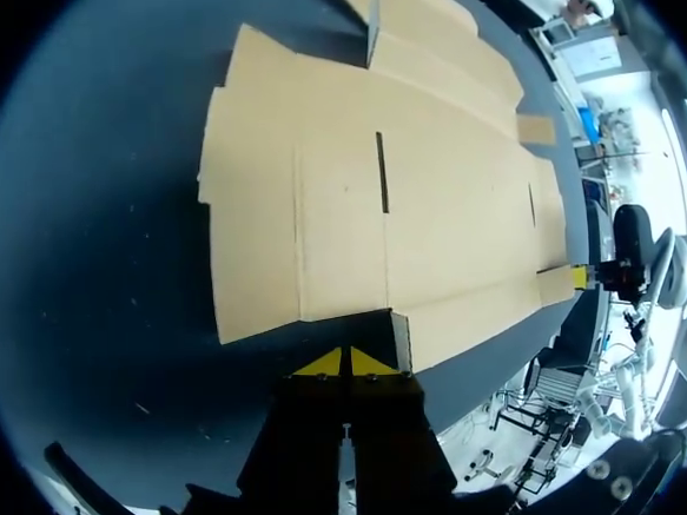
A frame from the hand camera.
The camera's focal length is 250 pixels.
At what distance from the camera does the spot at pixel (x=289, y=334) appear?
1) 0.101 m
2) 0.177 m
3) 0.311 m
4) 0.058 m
1) 0.101 m
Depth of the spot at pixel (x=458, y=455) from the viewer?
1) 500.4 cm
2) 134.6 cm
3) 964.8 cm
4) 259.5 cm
2) 134.6 cm
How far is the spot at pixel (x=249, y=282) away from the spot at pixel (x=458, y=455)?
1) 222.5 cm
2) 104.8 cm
1) 222.5 cm
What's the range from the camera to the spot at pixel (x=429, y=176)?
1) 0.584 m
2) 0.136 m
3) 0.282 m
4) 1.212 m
2) 0.136 m
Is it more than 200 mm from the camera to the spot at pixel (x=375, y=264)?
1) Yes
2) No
2) No
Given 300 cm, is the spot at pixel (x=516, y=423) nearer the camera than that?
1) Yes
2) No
1) Yes
